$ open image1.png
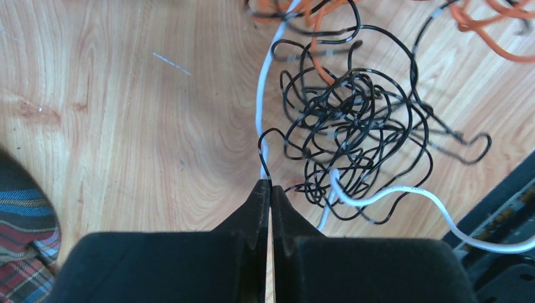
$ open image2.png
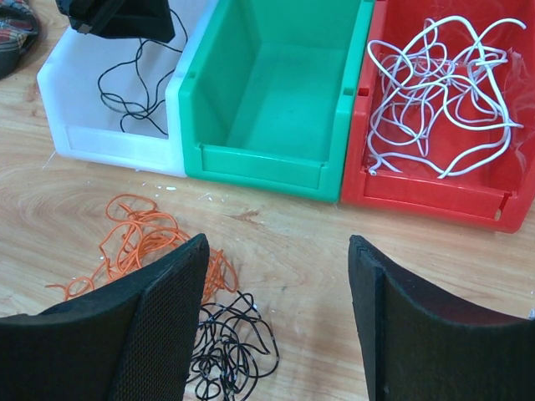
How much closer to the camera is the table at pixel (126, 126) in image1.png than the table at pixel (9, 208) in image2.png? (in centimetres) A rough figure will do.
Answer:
17 cm
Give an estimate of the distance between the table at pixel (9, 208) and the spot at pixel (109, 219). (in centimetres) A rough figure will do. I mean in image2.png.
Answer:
around 10 cm
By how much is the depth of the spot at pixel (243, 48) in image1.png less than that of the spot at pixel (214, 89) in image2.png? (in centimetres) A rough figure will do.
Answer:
14 cm
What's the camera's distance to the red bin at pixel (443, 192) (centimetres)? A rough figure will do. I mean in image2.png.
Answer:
around 23 cm
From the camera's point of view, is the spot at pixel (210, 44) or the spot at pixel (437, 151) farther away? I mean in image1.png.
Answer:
the spot at pixel (437, 151)
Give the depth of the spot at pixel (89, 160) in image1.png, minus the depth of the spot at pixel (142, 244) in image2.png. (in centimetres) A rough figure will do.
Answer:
-11 cm
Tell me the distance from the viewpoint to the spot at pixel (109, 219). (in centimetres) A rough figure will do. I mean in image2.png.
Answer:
around 32 cm
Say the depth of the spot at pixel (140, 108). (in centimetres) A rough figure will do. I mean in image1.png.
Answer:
around 16 cm
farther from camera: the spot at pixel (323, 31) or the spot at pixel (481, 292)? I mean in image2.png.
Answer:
the spot at pixel (323, 31)
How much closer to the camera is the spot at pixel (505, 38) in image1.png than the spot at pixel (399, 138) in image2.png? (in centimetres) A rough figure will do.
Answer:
15 cm
